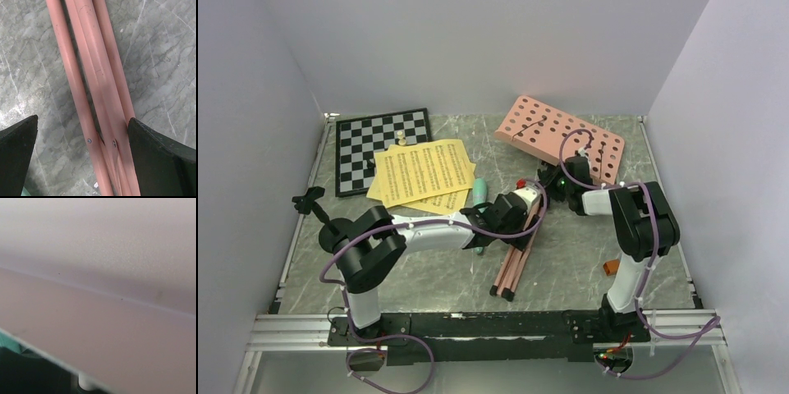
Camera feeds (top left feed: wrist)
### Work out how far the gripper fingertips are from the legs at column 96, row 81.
~0.035 m.

